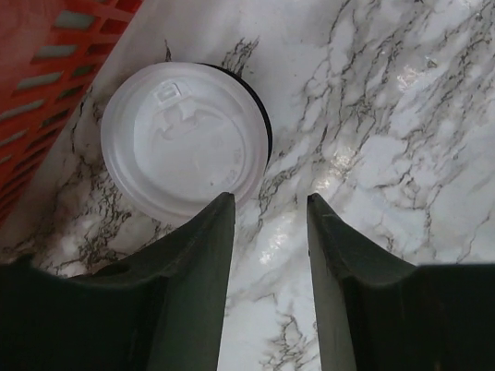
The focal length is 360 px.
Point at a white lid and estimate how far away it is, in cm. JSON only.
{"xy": [185, 135], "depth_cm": 20.9}
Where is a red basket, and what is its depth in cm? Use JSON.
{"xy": [45, 59], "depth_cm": 14.0}
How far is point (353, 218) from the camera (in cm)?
27.3
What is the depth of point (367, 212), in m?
0.272
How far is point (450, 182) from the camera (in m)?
0.269
